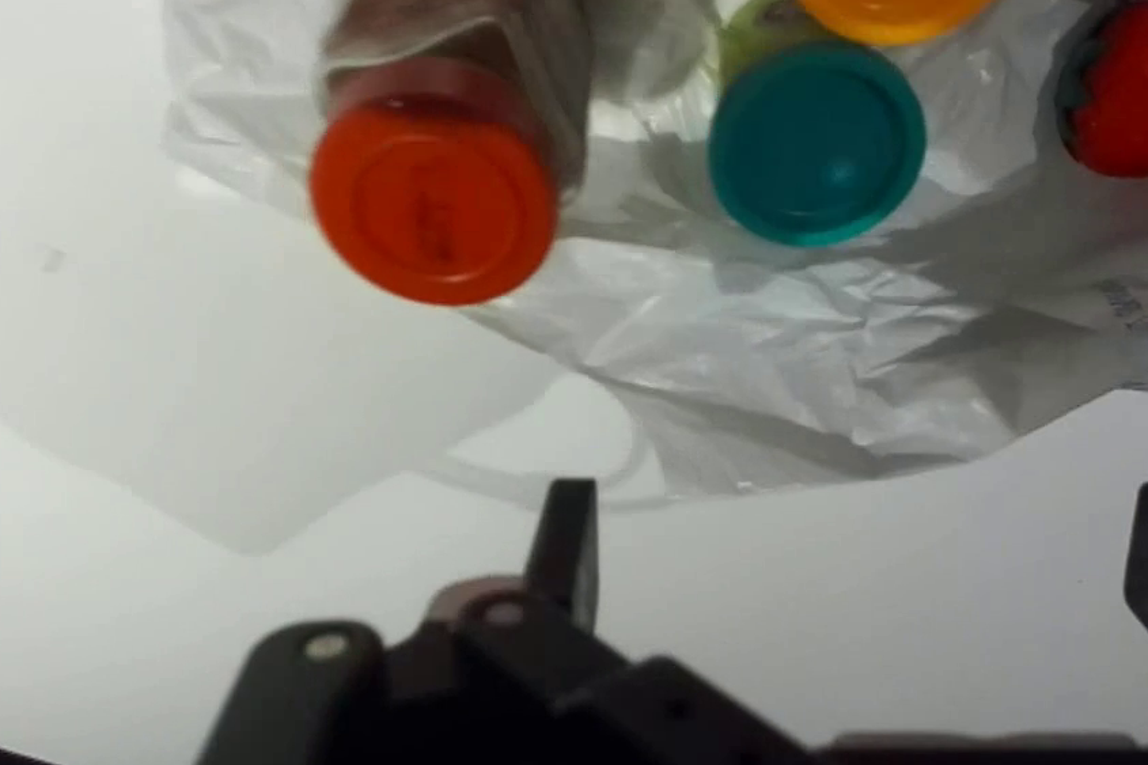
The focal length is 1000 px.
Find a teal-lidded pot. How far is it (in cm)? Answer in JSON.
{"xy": [817, 150], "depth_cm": 21.9}
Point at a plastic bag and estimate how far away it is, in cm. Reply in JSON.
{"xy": [859, 360], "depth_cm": 22.9}
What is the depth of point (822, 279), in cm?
23.4
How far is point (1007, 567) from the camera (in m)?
0.438
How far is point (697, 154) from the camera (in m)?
0.281
